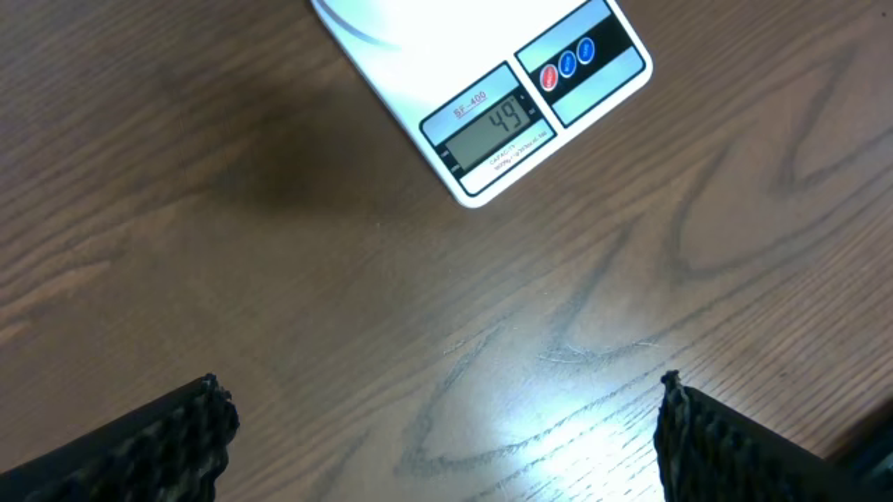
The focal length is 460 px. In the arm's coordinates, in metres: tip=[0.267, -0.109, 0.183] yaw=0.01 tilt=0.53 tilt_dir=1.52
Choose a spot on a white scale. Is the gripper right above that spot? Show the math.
White scale: at (497, 74)
Going straight down, the gripper lands at: (436, 328)
Offset right in the image ≈ 0.035 m
Offset up in the image ≈ 0.154 m
Image right, in the arm's axes = (cos(yaw), sin(yaw)) = (cos(0.01), sin(0.01)) = (1.000, 0.010)
Image up, in the arm's axes = (-sin(yaw), cos(yaw)) = (-0.010, 1.000)
Move = offset right * image right + offset up * image up = 0.035 * (1.000, 0.010) + 0.154 * (-0.010, 1.000) = (0.033, 0.154) m
Target = tip + move = (0.267, -0.109) + (0.033, 0.154) = (0.300, 0.045) m
Distance to move = sqrt(0.033^2 + 0.154^2) = 0.157 m
Lined up (within 0.02 m)? 0.157 >= 0.02, so no
